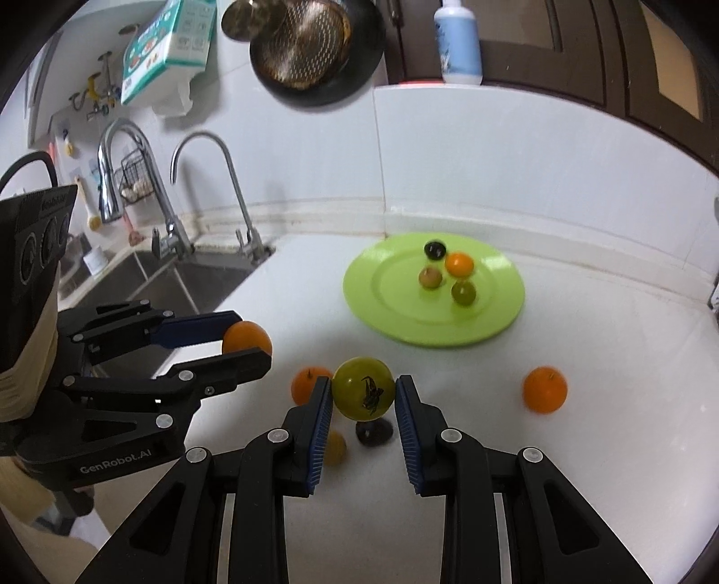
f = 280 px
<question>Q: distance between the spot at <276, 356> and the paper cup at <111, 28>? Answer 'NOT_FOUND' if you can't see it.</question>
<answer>NOT_FOUND</answer>
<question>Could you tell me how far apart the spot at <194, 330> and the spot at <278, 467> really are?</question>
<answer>Just about 4.3 in.</answer>
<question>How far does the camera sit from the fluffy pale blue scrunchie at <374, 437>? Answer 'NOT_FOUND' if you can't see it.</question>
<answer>NOT_FOUND</answer>
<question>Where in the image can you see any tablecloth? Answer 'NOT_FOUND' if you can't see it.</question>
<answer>NOT_FOUND</answer>
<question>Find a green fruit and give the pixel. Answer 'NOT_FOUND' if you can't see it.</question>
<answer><363, 389></answer>
